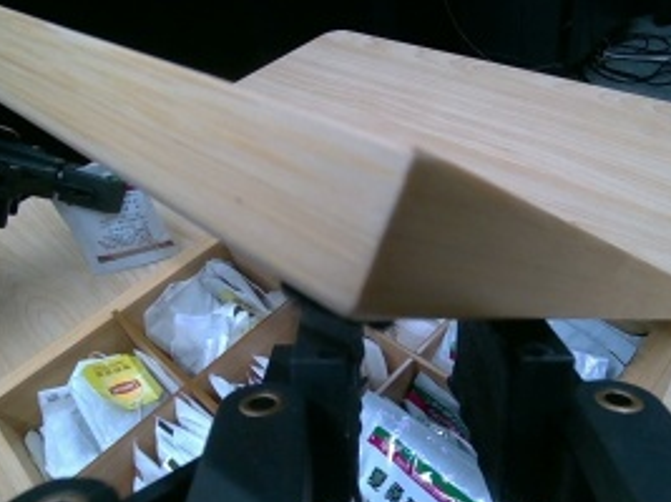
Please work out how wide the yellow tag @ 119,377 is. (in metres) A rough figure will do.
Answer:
0.02
